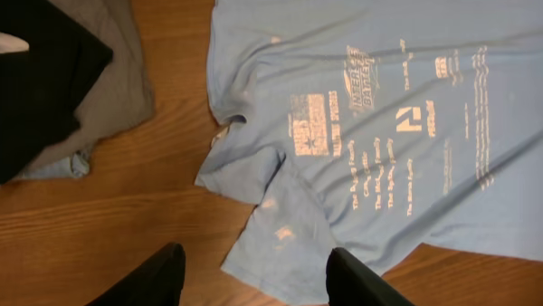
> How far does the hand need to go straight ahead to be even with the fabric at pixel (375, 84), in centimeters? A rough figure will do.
About 37 cm along the axis.
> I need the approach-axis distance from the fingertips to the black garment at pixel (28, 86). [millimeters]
Approximately 225 mm.
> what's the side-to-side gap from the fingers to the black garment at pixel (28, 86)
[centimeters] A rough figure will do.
Around 23 cm left.
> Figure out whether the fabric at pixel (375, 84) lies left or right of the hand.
It's right for the fabric at pixel (375, 84).
